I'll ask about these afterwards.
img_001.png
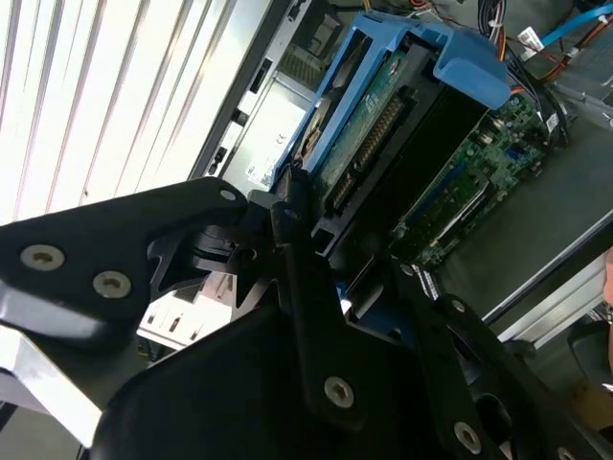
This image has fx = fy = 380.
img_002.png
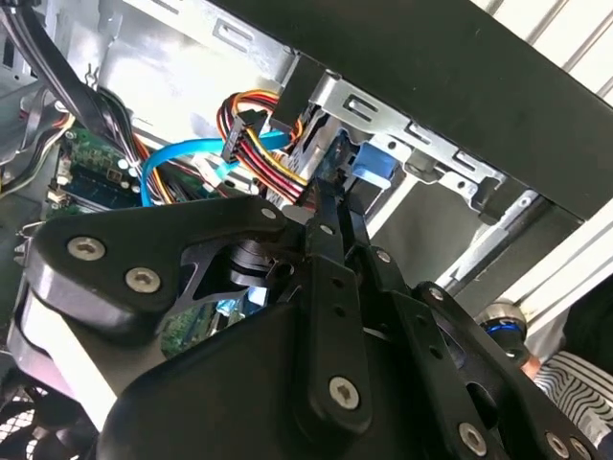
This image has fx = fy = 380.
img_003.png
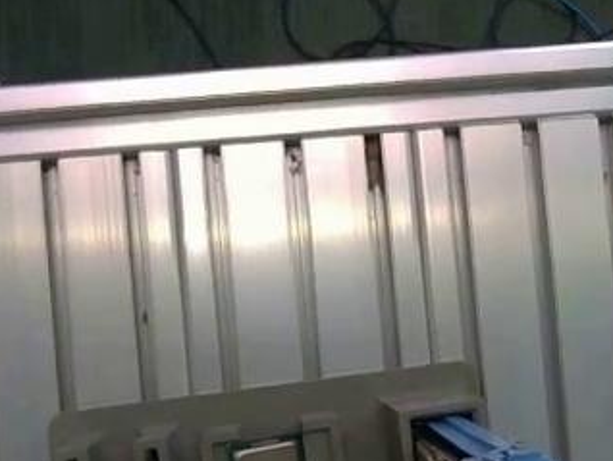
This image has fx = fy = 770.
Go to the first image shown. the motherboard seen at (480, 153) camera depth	46.4 cm.
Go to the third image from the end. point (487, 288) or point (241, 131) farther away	Point (487, 288).
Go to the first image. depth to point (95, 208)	8.2 cm.
